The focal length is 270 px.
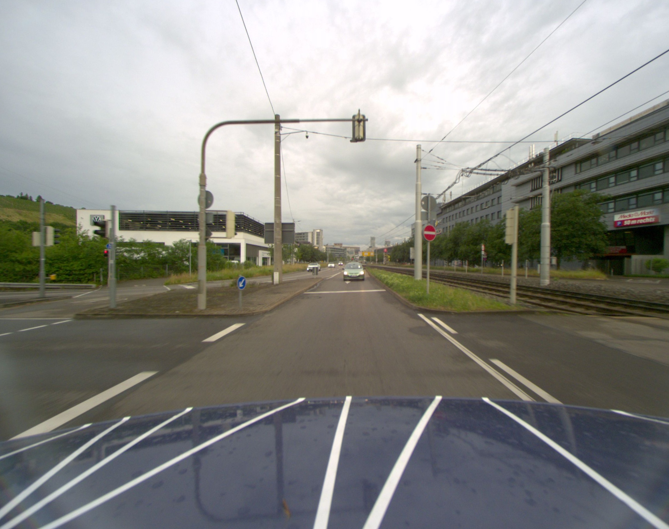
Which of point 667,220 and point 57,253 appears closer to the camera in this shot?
point 57,253

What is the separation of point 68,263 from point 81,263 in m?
0.85

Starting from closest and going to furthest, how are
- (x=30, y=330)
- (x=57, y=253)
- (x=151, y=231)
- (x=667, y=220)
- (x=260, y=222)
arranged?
(x=30, y=330) < (x=57, y=253) < (x=667, y=220) < (x=151, y=231) < (x=260, y=222)

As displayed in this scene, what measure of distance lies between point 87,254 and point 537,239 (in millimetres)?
45061

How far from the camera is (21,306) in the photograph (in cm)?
1103

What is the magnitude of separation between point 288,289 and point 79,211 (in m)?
71.7

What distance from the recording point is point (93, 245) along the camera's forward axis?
2221 cm

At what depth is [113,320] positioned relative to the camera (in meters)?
8.06

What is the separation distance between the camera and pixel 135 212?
61.9m

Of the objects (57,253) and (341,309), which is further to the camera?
(57,253)

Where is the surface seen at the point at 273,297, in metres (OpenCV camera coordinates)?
(-2.82, 1.53, 12.66)

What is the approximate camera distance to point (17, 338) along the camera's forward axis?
667 cm

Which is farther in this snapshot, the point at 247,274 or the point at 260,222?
the point at 260,222

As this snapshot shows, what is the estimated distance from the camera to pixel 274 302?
10803mm

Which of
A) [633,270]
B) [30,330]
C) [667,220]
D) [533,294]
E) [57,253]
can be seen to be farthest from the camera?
[633,270]

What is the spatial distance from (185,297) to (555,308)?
1586cm

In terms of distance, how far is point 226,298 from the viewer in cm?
1229

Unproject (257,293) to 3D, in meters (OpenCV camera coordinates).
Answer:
(-3.93, 1.50, 14.07)

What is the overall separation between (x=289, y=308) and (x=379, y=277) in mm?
12510

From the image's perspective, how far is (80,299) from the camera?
1393 cm

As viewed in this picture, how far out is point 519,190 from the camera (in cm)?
5265

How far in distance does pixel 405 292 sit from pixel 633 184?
4219 centimetres

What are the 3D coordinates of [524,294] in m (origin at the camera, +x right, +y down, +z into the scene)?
(10.27, 1.62, 13.75)
